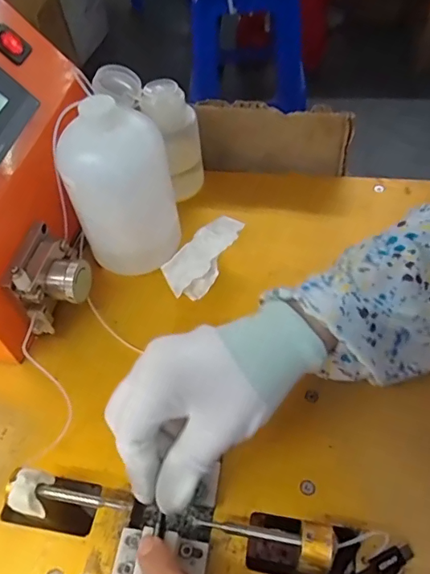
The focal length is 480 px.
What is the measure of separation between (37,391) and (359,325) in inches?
9.14

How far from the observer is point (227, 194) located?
456mm

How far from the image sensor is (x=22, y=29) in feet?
1.265

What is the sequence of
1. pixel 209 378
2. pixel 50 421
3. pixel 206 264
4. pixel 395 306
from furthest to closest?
pixel 206 264, pixel 50 421, pixel 395 306, pixel 209 378

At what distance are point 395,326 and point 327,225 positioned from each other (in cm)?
17.2

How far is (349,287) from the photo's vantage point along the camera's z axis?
0.904 ft

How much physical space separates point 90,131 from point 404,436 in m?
0.303

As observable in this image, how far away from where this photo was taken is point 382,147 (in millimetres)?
1558

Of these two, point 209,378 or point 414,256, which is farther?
point 414,256

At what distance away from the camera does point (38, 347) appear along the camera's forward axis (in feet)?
1.234

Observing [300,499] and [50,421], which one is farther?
[50,421]

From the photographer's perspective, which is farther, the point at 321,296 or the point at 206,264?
the point at 206,264

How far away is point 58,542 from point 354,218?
0.341 m

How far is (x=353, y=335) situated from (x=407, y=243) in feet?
0.254

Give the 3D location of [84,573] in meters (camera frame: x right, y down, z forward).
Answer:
(-0.075, 0.165, 0.285)

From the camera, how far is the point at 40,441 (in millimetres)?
334

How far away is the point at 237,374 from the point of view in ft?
0.828

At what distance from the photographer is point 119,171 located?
0.343 metres

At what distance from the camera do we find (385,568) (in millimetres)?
271

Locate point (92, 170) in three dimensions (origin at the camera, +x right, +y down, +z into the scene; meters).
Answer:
(-0.087, -0.084, 0.337)

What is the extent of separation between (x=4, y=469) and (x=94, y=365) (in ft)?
0.295

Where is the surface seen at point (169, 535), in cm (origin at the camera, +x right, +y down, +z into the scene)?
(-2.5, 13.3, 26.6)

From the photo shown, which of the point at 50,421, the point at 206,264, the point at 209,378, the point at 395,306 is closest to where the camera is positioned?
the point at 209,378
